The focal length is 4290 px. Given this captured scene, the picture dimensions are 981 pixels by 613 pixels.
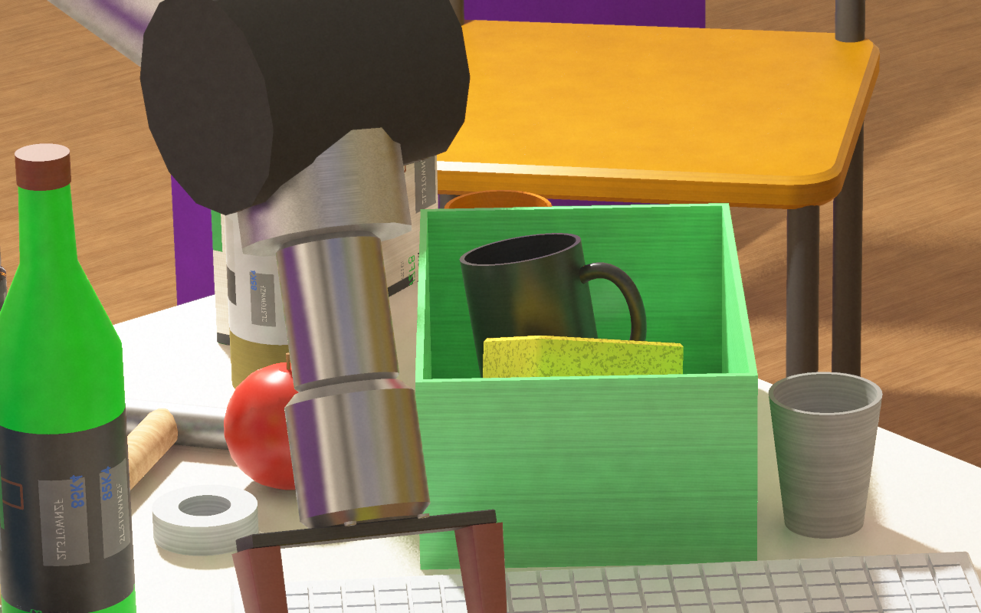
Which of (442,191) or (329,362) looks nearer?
(329,362)

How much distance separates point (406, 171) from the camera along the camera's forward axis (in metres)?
2.960

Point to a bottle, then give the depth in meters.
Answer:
[60,417], 2.359 meters

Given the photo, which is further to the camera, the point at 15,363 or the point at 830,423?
the point at 830,423

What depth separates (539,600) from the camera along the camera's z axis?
8.079 ft

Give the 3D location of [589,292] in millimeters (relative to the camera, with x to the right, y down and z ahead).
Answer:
(62, -9, 2672)

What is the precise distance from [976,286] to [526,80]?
943 mm

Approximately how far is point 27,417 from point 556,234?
459mm

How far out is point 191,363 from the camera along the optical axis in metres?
2.863

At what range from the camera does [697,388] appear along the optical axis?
250.6cm

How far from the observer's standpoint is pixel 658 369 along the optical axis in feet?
8.500

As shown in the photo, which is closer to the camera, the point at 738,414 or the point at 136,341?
the point at 738,414

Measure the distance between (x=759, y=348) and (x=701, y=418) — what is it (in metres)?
2.012

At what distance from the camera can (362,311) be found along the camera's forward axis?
178.7cm

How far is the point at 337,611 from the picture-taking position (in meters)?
2.454

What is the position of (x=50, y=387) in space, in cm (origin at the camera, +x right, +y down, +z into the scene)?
(-24.1, 4.4, 235.2)

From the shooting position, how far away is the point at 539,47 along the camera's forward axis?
3987 mm

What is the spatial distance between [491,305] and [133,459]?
0.241 metres
